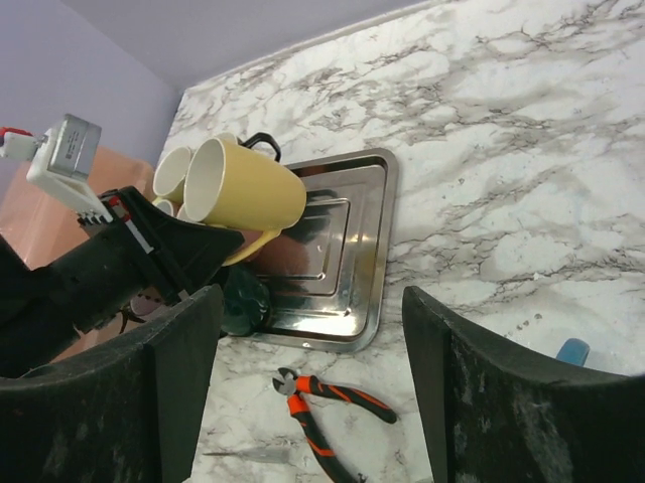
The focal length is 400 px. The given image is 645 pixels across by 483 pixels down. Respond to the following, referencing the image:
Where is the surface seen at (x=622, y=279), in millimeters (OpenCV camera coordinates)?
(250, 29, 329)

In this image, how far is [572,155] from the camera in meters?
0.39

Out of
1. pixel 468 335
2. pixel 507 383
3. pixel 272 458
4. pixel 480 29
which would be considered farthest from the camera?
pixel 480 29

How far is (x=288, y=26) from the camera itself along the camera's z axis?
2.253 feet

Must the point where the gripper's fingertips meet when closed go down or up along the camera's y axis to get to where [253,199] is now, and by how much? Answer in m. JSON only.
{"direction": "up", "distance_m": 0.060}

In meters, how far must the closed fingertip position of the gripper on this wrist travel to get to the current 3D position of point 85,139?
0.21

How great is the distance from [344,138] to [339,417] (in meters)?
0.37

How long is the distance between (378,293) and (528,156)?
0.702 feet

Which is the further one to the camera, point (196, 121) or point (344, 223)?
point (196, 121)

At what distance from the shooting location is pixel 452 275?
1.344ft

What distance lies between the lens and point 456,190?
441 millimetres

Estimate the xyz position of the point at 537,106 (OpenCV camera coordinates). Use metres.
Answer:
(0.229, -0.150, 0.424)

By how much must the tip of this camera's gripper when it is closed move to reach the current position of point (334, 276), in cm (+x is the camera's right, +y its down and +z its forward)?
(1.6, 2.0, 34.0)

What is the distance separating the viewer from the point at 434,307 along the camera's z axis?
117mm

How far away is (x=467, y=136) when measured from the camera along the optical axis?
1.501ft

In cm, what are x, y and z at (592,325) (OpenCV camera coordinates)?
(22.5, 6.9, 33.0)

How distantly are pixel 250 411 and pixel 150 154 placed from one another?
644mm

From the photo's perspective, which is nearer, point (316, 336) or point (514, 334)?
point (514, 334)

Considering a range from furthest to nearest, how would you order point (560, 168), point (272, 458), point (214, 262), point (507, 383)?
point (272, 458) → point (560, 168) → point (214, 262) → point (507, 383)

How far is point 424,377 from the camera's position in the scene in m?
0.12

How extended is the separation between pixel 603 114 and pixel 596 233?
12.7cm

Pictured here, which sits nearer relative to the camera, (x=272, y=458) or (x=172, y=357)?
(x=172, y=357)

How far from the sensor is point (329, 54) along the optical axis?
0.65m

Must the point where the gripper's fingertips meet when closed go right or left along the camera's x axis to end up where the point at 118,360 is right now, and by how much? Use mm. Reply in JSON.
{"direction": "left", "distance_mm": 37}

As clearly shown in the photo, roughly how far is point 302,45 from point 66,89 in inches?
18.03

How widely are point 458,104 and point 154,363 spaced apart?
0.48 meters

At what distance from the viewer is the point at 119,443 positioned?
77mm
